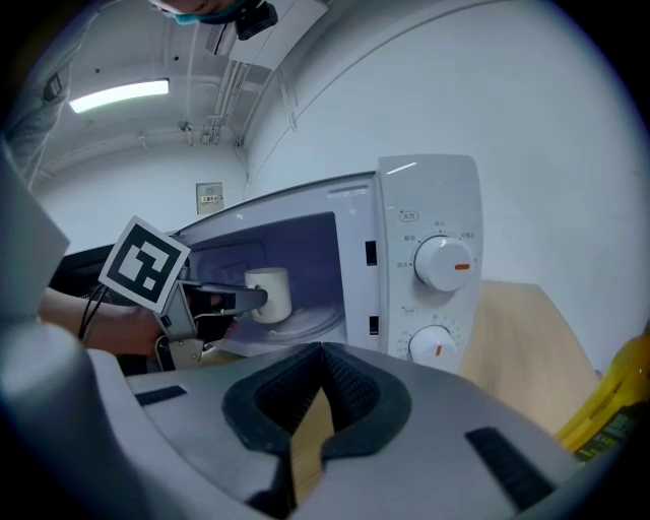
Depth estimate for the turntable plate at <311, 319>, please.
I'd say 28.2 cm.
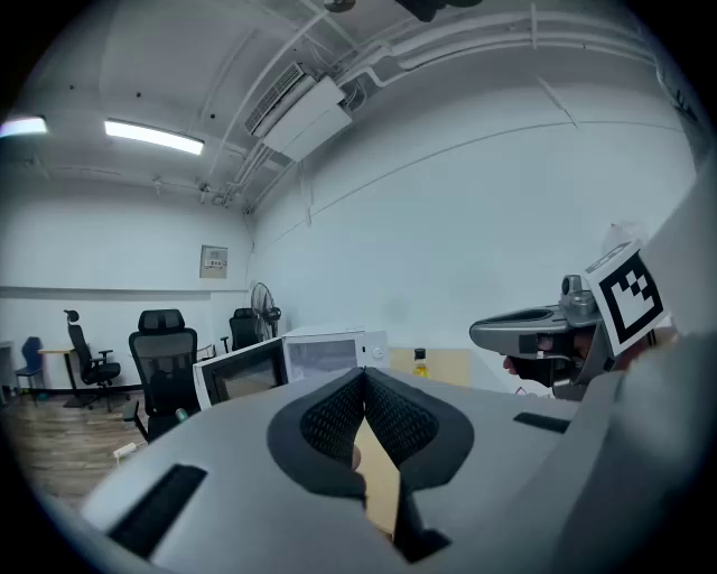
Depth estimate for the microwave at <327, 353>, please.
I'd say 88.8 cm.
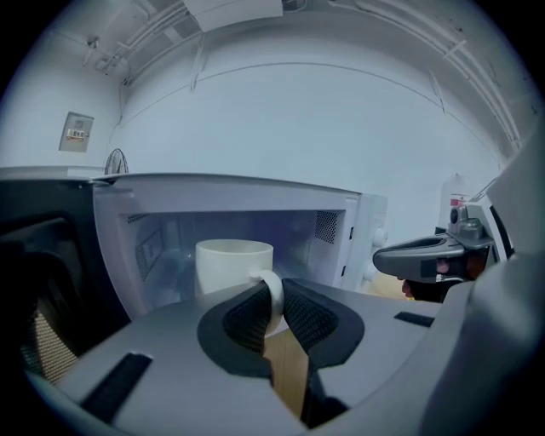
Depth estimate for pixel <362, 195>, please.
I'd say 20.0 cm.
